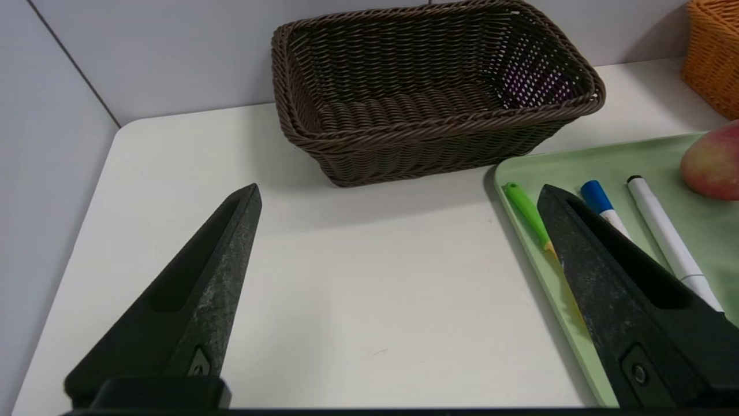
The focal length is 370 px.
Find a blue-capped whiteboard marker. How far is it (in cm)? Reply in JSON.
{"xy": [593, 194], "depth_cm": 36.7}
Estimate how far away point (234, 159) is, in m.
0.43
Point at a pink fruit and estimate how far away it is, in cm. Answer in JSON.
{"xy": [709, 165], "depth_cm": 34.8}
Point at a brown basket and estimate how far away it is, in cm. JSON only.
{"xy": [424, 90], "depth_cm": 48.1}
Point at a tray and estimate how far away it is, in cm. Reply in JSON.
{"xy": [704, 217], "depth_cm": 35.8}
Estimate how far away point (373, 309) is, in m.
0.32
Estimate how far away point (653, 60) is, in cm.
53.3
